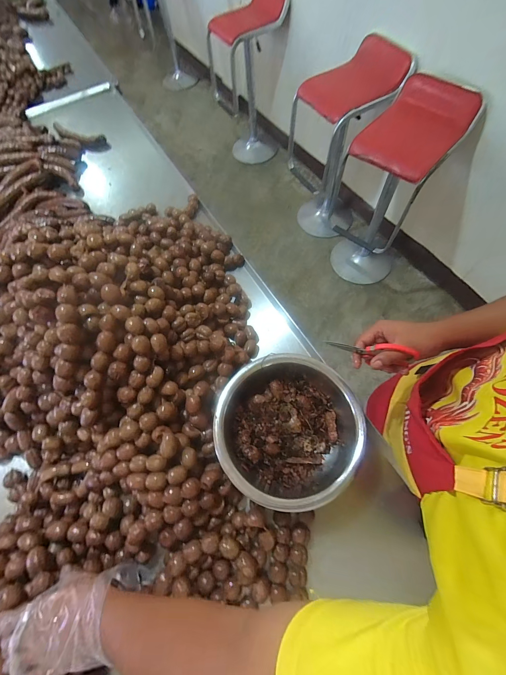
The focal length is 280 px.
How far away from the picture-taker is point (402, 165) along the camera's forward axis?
1199mm

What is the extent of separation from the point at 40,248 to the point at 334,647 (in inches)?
30.32

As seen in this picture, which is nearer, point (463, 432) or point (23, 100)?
point (463, 432)

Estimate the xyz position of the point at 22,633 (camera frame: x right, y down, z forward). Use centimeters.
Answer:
(-32.7, 42.0, 40.4)

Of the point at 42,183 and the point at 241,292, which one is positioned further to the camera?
the point at 42,183

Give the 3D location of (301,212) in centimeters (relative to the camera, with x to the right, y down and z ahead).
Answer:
(34.1, -88.5, 201.9)

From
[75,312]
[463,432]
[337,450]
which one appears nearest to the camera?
[463,432]

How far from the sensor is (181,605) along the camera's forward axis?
34.3cm

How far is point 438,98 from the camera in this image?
112.2cm

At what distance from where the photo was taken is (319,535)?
56.4cm

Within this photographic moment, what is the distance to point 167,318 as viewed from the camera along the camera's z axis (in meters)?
0.629

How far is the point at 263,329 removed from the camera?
4.717 feet

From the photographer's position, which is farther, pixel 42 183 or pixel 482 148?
pixel 482 148

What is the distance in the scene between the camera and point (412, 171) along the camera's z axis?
4.047ft

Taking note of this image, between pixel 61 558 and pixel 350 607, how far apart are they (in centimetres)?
54.3

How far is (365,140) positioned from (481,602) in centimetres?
139.5

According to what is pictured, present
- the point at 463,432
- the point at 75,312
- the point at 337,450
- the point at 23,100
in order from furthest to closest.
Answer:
the point at 23,100
the point at 337,450
the point at 75,312
the point at 463,432

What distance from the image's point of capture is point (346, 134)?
1.416 meters

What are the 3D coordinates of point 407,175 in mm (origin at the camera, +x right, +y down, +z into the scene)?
(660, -692, 1215)

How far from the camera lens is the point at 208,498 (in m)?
0.539

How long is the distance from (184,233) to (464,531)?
2.868 ft

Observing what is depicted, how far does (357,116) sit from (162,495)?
1671 mm

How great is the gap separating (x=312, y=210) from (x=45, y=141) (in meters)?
1.538
